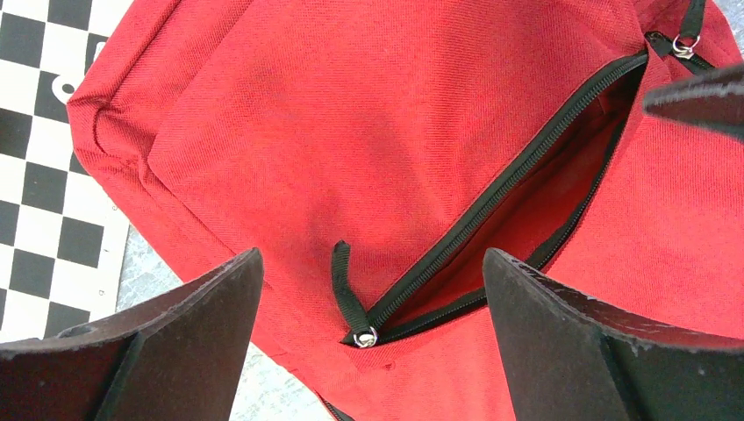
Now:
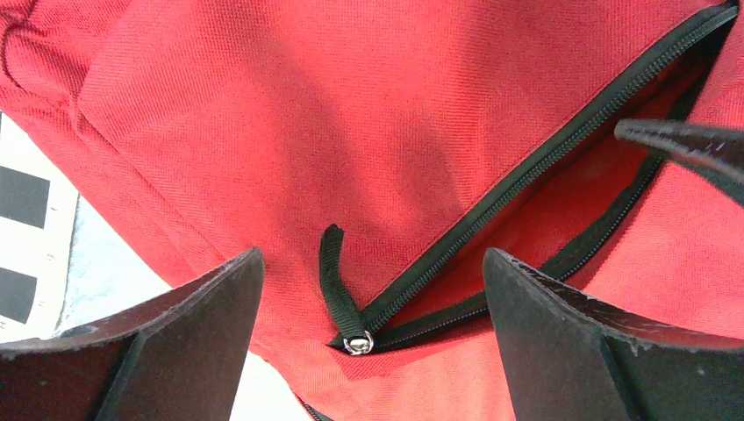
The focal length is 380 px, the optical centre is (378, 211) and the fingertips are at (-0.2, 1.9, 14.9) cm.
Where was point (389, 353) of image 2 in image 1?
[390, 344]
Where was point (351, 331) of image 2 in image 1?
[359, 327]
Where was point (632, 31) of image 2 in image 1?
[562, 80]
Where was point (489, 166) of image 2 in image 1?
[464, 189]
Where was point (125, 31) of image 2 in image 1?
[183, 105]
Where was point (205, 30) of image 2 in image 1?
[240, 102]
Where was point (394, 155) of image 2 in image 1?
[387, 185]
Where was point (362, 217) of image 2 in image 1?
[365, 235]
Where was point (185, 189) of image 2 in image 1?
[226, 223]
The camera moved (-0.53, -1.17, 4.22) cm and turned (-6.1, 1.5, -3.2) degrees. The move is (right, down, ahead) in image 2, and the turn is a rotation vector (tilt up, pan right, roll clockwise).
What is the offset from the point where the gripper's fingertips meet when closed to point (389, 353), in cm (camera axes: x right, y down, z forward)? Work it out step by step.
Match in image 1: (390, 344)
Lens distortion: small
Corrected for the turn = (390, 344) rotated by (6.1, -1.5, 3.2) degrees = (374, 300)
Parallax in y = 300 - 353 = -53 px
Pixels from centre = 300 - 211 = 89 px
Depth = (focal length * move down - pixels from centre * move ahead) / parallax = (380 * (-1.17) - 89 * 4.22) / (-53) = (-444.6 - 375.58) / (-53) = -820.18 / (-53) = 15.5 cm
Right of the camera = (x - centre x) * depth / focal length = (389 - 378) * 15.5 / 380 = 0.4 cm
Down from the camera = (y - centre y) * depth / focal length = (353 - 211) * 15.5 / 380 = 5.8 cm
Offset = (right, down, depth) - fingertips = (0.4, 5.8, 15.5) - (-0.2, 1.9, 14.9) = (0.6, 3.9, 0.6) cm
Is that point where the fingertips would close? no
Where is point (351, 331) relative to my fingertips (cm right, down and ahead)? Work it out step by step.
Match in image 1: (359, 327)
Lens distortion: small
Corrected for the turn = (359, 327) rotated by (6.1, -1.5, 3.2) degrees = (344, 283)
Parallax in y = 283 - 331 = -48 px
Pixels from centre = 283 - 211 = 72 px
Depth = (focal length * move down - pixels from centre * move ahead) / parallax = (380 * (-1.17) - 72 * 4.22) / (-48) = (-444.6 - 303.84) / (-48) = -748.44 / (-48) = 15.6 cm
Right of the camera = (x - centre x) * depth / focal length = (351 - 378) * 15.6 / 380 = -1.1 cm
Down from the camera = (y - centre y) * depth / focal length = (331 - 211) * 15.6 / 380 = 4.9 cm
Offset = (right, down, depth) - fingertips = (-1.1, 4.9, 15.6) - (-0.2, 1.9, 14.9) = (-0.9, 3.0, 0.7) cm
Is that point where the fingertips would close? no
